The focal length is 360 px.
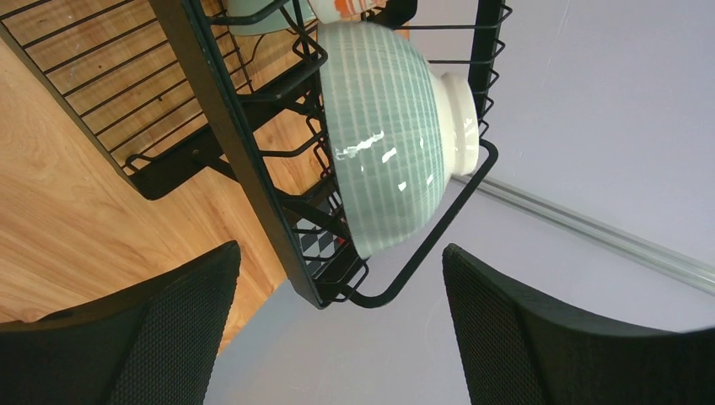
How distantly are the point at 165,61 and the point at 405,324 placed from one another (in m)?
0.514

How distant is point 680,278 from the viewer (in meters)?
0.609

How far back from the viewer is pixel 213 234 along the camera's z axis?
0.459 meters

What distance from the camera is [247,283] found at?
1.840ft

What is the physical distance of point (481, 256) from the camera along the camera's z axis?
678 mm

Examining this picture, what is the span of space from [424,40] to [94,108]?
520 millimetres

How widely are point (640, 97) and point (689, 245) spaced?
29.3cm

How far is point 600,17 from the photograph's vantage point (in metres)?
0.451

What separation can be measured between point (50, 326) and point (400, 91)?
0.382ft

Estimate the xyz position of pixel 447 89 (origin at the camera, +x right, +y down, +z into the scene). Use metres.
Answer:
(0.040, -0.047, 0.155)

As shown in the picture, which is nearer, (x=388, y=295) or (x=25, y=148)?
(x=388, y=295)

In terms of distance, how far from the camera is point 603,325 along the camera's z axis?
0.065 m

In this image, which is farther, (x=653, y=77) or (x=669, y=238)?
(x=669, y=238)

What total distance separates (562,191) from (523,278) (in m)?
0.181

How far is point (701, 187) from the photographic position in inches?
20.57

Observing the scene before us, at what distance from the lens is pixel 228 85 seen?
0.103 meters

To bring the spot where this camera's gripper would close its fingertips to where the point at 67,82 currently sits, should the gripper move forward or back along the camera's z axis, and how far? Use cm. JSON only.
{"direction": "forward", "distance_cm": 12.3}

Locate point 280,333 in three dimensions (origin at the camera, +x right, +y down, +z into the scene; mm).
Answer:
(-128, 231, 628)

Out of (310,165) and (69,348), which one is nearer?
(69,348)

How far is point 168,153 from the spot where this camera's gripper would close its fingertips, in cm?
25.3

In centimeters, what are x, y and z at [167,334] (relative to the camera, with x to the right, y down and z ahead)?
(-4.8, 3.5, 9.3)

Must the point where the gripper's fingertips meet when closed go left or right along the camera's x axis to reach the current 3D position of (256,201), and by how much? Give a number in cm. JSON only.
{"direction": "left", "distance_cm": 3.3}

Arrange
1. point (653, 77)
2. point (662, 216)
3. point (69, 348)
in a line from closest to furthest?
point (69, 348)
point (653, 77)
point (662, 216)

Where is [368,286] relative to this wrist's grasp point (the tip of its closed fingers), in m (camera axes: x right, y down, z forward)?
(0.033, 0.138, 0.517)

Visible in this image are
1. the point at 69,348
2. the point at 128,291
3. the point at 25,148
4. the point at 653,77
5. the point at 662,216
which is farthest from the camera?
the point at 662,216

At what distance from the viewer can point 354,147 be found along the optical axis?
0.130 meters

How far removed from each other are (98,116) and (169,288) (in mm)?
278
